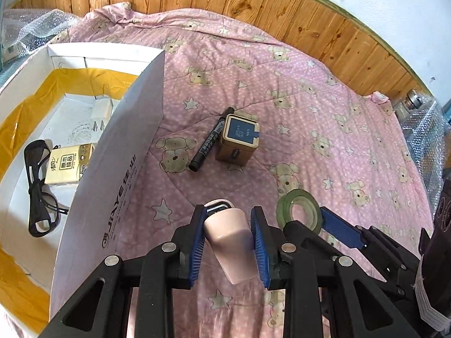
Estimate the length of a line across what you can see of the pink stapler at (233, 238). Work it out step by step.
True size ≈ 2.4 cm
Endpoints: (211, 247), (251, 232)
Size in the image = √((251 − 211)² + (247 − 232)²) = 43 px
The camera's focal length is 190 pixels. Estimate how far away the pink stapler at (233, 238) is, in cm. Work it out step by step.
Depth = focal length × true size ÷ size in the image = 190 × 2.4 ÷ 43 = 10.6 cm
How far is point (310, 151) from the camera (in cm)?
33.0
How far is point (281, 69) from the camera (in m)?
0.44
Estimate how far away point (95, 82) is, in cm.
22.2
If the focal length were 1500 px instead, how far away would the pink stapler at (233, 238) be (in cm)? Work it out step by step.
Depth = focal length × true size ÷ size in the image = 1500 × 2.4 ÷ 43 = 83.7 cm
